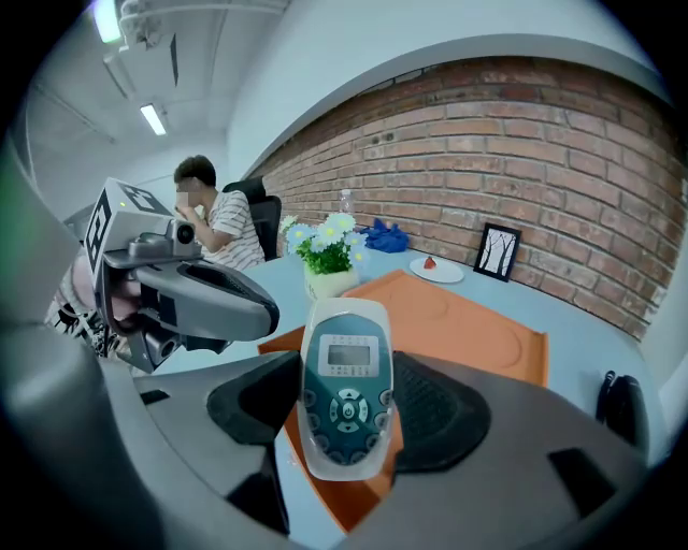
From the viewpoint of this photo, the remote control located at x=344, y=393 is 7.8 cm away.
The depth of the spot at x=421, y=239 is 57.7 cm.
Measured from the camera, the spot at x=300, y=186 is 113.2 cm away.
The depth at the spot at x=489, y=313 is 17.0 cm.
Of the spot at x=306, y=406 and the spot at x=267, y=153, the one sitting further away is the spot at x=267, y=153.
From the lens, the spot at x=434, y=308 is about 19.7 cm away.
Judging by eye, the spot at x=318, y=333 is 9.5 cm from the camera.
